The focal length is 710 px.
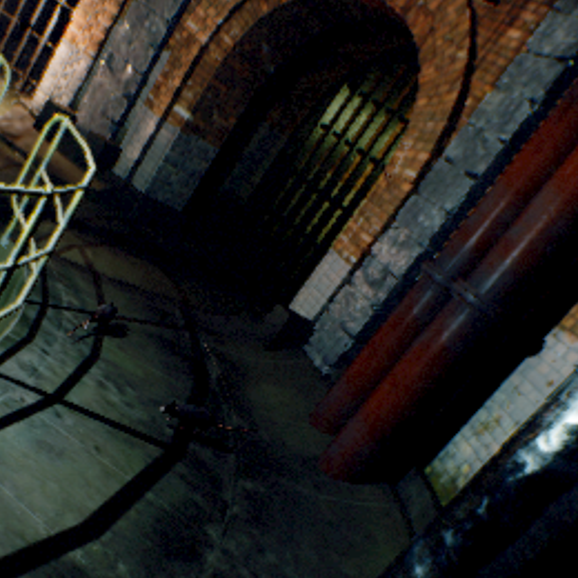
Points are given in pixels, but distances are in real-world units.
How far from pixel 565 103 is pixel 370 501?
3.46m

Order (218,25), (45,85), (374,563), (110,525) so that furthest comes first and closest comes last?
1. (45,85)
2. (218,25)
3. (374,563)
4. (110,525)

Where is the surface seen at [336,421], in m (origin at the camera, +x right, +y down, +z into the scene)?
(0.42, 1.27, 6.62)

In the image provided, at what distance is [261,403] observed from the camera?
22.1ft

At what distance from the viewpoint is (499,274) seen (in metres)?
5.59

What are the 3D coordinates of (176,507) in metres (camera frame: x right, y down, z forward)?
(-0.73, 1.42, 4.34)

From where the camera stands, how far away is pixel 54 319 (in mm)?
5756

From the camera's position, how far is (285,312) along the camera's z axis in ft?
26.4

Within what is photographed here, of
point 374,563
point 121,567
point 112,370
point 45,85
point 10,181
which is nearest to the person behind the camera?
point 121,567

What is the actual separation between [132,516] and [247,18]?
26.6ft

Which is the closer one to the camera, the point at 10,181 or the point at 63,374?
the point at 63,374

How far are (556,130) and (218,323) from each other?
382cm

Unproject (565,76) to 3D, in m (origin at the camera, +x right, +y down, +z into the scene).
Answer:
(2.41, -1.79, 7.31)

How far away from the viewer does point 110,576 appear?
131 inches

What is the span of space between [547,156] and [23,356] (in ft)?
14.3

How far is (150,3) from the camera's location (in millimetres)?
10658

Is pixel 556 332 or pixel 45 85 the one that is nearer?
pixel 556 332

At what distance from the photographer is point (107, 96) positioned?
35.5ft

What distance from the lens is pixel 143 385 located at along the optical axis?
5.71 m

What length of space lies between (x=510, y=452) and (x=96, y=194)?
25.6 feet

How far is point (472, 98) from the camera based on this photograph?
8.29 meters

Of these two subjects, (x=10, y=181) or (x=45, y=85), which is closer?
(x=10, y=181)

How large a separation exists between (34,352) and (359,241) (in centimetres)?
441
